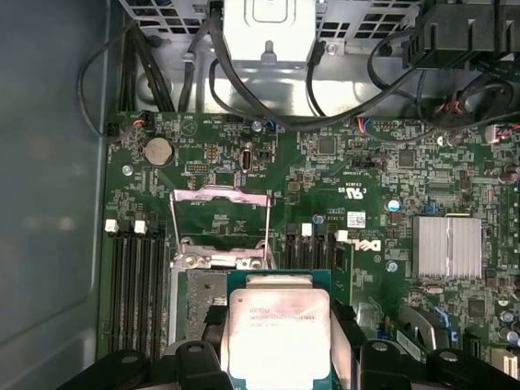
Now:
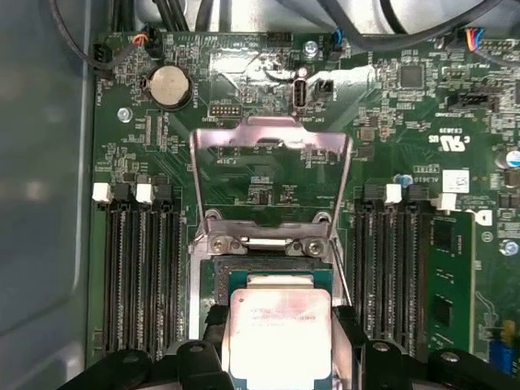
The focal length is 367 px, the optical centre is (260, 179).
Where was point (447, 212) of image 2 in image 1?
[341, 243]
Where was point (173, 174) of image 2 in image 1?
[160, 212]
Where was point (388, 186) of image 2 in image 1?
[303, 224]
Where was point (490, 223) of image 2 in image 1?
[379, 249]
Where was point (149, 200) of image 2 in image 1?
[143, 231]
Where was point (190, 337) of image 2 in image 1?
[170, 327]
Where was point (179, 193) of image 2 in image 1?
[164, 225]
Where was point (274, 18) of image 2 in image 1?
[234, 100]
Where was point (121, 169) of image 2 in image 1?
[124, 208]
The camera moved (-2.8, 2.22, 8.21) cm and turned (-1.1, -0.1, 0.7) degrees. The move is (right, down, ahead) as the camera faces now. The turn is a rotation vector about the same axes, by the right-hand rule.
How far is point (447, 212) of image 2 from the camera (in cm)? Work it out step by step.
Same point in image 1: (341, 243)
Lens distortion: small
Corrected for the turn = (341, 243) rotated by (1.1, 0.1, -0.7) degrees = (342, 235)
Disparity in x = 342 − 447 = -105 px
Pixels from centre = 342 − 260 = 82 px
Depth = (focal length × move right − pixels from centre × move ahead) / disparity = (367 × (-2.8) − 82 × 8.21) / (-105) = (-1027.6 − 673.22) / (-105) = -1700.82 / (-105) = 16.2 cm
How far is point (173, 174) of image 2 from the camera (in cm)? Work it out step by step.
Same point in image 1: (160, 212)
Lens distortion: small
Corrected for the turn = (160, 212) rotated by (1.1, 0.1, -0.7) degrees = (161, 206)
Disparity in y = 206 − 174 = 32 px
Pixels from centre = 206 − 179 = 27 px
Depth = (focal length × move down − pixels from centre × move ahead) / disparity = (367 × 2.22 − 27 × 8.21) / 32 = (814.74 − 221.67) / 32 = 593.07 / 32 = 18.5 cm
